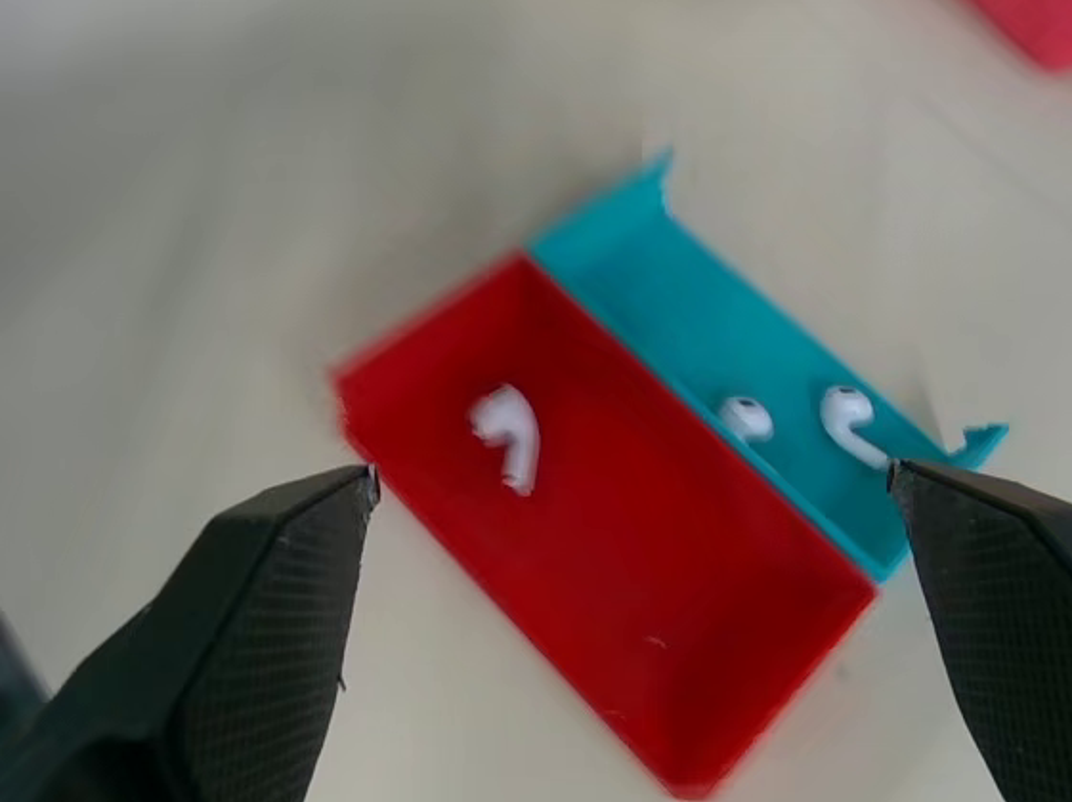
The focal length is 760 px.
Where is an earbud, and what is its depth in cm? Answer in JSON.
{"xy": [847, 409], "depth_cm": 29.1}
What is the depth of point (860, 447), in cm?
28.6
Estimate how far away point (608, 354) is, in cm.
26.8
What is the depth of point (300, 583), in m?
0.078
